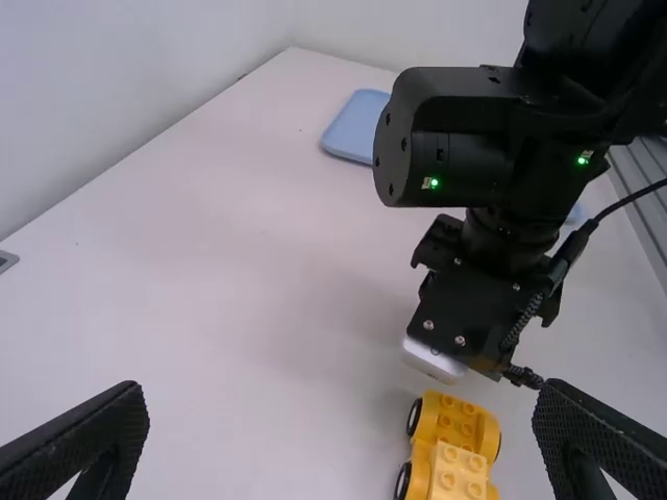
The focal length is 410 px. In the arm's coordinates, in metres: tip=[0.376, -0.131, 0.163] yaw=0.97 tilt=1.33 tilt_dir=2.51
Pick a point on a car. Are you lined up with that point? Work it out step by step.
Car: pixel (455, 425)
Where the gripper would land if lowered vertically: below the picture
Offset right in the picture ≈ 0.100 m
Offset up in the picture ≈ 0.090 m
Picture right, in the arm's axes = (cos(yaw), sin(yaw)) = (cos(0.97), sin(0.97)) = (0.565, 0.825)
Picture up, in the arm's axes = (-sin(yaw), cos(yaw)) = (-0.825, 0.565)
Move = offset right * picture right + offset up * picture up = 0.100 * (0.565, 0.825) + 0.090 * (-0.825, 0.565) = (-0.018, 0.133) m
New position = tip + move = (0.376, -0.131) + (-0.018, 0.133) = (0.358, 0.002) m
Length of the move = sqrt((-0.018)^2 + 0.133^2) = 0.134 m
Lined up (within 0.02 m)? 0.134 >= 0.02, so no
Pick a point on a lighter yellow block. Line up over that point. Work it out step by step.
Lighter yellow block: pixel (459, 474)
Where the gripper would land if lowered vertically: below the picture
Offset right in the picture ≈ 0.087 m
Offset up in the picture ≈ 0.050 m
Picture right, in the arm's axes = (cos(yaw), sin(yaw)) = (cos(0.97), sin(0.97)) = (0.565, 0.825)
Picture up, in the arm's axes = (-sin(yaw), cos(yaw)) = (-0.825, 0.565)
Move = offset right * picture right + offset up * picture up = 0.087 * (0.565, 0.825) + 0.050 * (-0.825, 0.565) = (0.008, 0.100) m
New position = tip + move = (0.376, -0.131) + (0.008, 0.100) = (0.384, -0.031) m
Length of the move = sqrt(0.008^2 + 0.100^2) = 0.100 m
Already lined up (within 0.02 m)? 0.100 >= 0.02, so no
